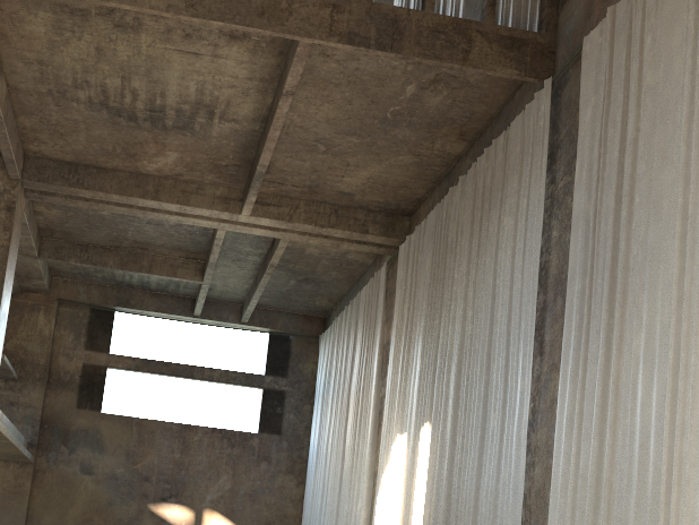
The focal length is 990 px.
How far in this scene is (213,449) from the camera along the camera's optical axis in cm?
2877

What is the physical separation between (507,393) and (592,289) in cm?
265

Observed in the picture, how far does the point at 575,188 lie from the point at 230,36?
19.0 feet

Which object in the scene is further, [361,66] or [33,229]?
[33,229]

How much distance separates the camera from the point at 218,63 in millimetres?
16234

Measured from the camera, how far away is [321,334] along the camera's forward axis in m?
30.2

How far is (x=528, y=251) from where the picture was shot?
1398 centimetres

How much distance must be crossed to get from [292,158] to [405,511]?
700 cm

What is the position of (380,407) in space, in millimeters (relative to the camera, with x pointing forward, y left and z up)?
(21588, -689, -3155)

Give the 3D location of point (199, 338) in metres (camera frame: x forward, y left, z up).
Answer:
(58.29, 8.83, -4.46)

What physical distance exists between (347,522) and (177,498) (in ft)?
26.6

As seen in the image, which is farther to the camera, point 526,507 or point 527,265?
point 527,265

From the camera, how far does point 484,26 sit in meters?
14.8

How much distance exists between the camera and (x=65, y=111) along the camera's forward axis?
18.3 metres

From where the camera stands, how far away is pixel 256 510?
28.5 metres

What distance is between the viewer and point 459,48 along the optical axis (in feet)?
48.1

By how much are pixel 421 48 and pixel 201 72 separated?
12.9 feet

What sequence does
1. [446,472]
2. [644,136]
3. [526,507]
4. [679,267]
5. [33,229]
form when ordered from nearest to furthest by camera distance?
[679,267], [644,136], [526,507], [446,472], [33,229]

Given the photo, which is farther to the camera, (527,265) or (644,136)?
(527,265)

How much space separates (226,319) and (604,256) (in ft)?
63.0

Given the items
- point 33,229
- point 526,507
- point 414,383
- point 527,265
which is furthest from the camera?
point 33,229

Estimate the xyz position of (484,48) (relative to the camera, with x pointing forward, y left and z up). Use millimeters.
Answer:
(14738, -1855, 2932)

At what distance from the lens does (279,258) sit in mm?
23537
